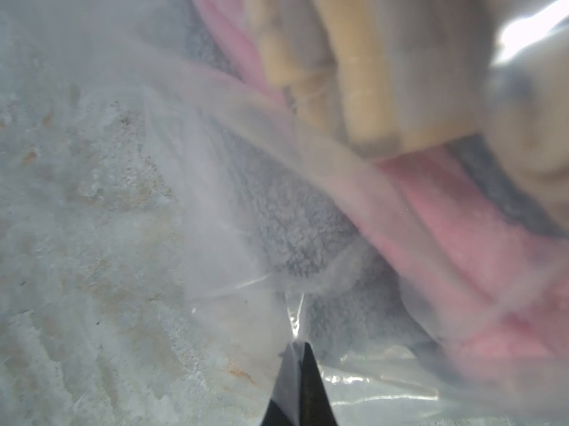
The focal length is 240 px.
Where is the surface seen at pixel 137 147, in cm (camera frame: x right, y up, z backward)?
(-9.8, 4.1, -16.8)

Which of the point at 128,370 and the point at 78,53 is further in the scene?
the point at 78,53

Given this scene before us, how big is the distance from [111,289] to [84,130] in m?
0.101

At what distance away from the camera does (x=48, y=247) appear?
162 mm

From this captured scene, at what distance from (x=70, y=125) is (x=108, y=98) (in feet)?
0.096

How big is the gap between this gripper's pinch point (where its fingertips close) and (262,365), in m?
0.074

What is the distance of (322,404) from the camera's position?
0.063m

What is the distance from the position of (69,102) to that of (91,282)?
0.114 meters

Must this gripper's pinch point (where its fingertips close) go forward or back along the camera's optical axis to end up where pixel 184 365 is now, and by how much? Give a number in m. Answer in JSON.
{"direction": "forward", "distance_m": 0.059}

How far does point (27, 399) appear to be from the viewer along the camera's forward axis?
0.501ft

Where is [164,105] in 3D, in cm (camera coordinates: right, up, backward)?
(-8.1, 6.8, -17.0)

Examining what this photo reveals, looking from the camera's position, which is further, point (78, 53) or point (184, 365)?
point (78, 53)

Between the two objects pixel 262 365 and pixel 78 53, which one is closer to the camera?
pixel 262 365

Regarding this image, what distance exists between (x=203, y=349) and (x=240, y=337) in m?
0.023

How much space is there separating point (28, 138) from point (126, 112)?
0.208 feet

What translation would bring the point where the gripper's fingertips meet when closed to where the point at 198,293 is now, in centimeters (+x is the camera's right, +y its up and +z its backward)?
(-6.2, 0.3, -6.4)

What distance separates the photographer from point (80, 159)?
0.167 meters

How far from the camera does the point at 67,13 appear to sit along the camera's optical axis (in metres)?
0.178

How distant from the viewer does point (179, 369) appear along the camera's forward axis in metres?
0.153

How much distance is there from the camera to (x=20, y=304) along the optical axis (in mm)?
158

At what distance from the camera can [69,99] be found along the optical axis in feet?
0.563

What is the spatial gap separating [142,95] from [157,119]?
0.064ft

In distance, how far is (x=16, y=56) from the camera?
0.575 ft

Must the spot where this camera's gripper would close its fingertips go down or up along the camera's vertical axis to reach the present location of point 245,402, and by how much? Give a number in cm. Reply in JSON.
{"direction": "down", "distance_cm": 6.0}

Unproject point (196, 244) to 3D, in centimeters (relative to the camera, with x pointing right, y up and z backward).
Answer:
(-5.7, -2.0, -16.1)
